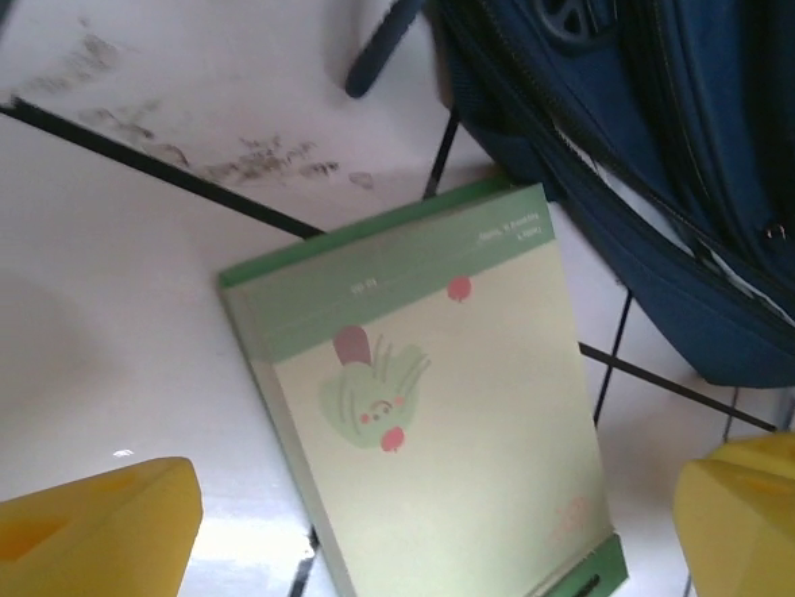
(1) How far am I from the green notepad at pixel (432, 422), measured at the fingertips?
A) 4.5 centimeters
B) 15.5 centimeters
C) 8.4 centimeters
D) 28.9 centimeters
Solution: A
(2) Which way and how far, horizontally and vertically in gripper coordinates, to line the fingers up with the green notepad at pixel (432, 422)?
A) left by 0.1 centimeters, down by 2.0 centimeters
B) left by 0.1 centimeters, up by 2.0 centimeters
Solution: A
